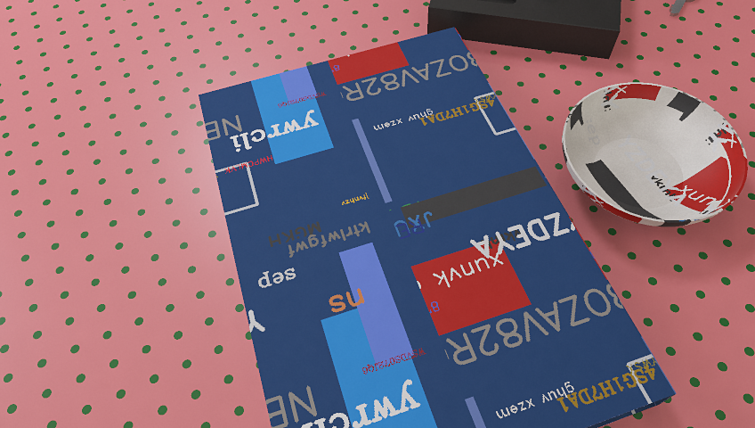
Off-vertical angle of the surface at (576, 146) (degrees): 52
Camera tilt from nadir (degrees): 32
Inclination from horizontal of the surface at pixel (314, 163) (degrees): 0
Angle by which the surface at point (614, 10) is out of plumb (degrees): 90
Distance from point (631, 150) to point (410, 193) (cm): 13.7
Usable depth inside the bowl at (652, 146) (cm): 2.3
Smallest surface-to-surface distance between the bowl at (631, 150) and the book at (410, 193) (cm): 1.3
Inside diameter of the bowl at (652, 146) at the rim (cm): 9.2
